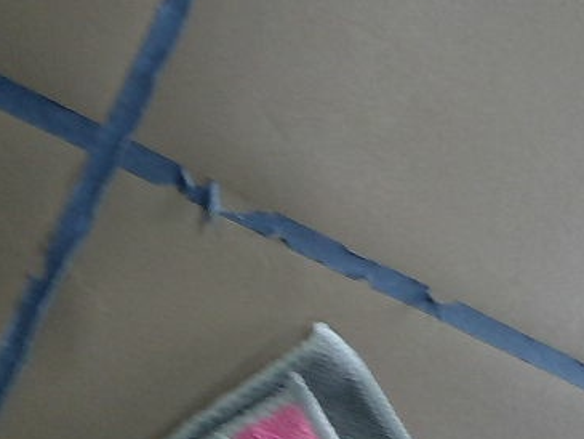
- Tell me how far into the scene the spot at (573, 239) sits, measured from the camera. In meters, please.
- 0.311 m
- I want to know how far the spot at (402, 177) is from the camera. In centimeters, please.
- 28.7 cm
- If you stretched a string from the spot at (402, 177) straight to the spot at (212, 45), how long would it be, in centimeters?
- 8.7 cm
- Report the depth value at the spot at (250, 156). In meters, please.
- 0.267 m
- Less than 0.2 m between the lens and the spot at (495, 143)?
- no
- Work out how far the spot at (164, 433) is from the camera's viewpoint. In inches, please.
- 9.7 in
